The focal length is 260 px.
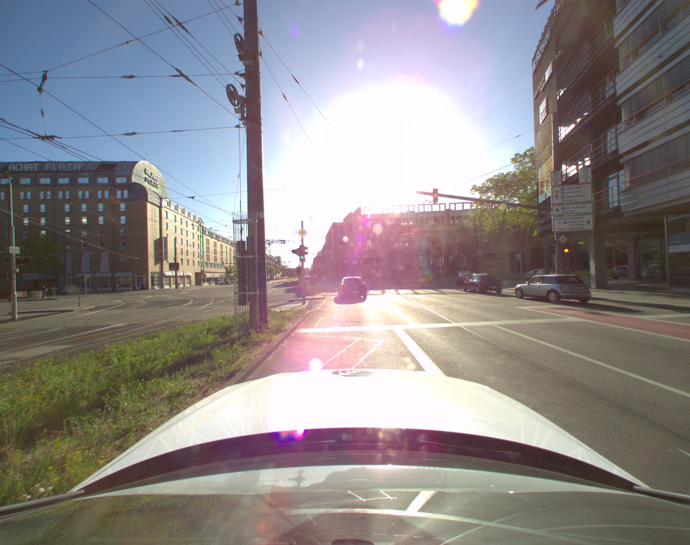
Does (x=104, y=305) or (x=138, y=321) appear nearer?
(x=138, y=321)

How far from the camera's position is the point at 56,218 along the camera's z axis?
180ft

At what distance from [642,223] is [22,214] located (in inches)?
3818

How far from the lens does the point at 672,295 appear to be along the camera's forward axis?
12.5 metres

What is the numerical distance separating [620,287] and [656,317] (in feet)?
42.1

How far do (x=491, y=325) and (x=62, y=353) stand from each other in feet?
36.2

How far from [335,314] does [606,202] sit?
2049 cm

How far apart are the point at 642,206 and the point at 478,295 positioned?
9084mm

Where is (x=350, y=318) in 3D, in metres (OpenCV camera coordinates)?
(0.04, 1.62, 8.86)

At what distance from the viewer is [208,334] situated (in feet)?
19.6

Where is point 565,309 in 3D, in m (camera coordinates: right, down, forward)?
(8.53, 1.49, 10.20)

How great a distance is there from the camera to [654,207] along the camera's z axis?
1288 cm

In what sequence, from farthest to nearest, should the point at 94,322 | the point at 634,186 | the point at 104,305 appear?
the point at 104,305
the point at 634,186
the point at 94,322

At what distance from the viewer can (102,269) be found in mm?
50675

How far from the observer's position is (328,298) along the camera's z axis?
17050 millimetres

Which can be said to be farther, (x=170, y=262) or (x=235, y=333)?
(x=170, y=262)

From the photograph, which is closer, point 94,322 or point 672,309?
point 672,309

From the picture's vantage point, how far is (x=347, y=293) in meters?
16.2

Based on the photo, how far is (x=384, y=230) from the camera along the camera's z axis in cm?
7055

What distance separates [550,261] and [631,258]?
230 inches

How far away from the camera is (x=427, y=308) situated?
37.4 feet

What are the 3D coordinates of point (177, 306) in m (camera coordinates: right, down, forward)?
(-11.14, 2.28, 16.67)

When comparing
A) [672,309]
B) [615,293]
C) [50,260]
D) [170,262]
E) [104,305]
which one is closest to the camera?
[672,309]
